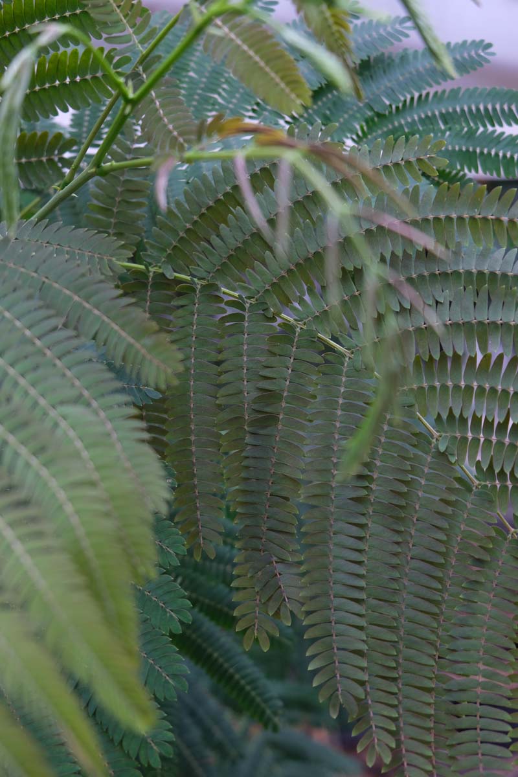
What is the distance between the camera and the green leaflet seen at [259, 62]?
Its depth is about 37.7 centimetres.

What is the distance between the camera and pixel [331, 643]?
Its depth is about 41.4 centimetres.

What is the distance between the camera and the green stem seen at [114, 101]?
Its depth is about 40.9 centimetres.

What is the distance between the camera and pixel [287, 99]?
Its depth is about 37.4 centimetres.

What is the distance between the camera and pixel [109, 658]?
Its depth is about 29.3 centimetres.

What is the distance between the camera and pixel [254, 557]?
Its depth is about 43.0 centimetres.

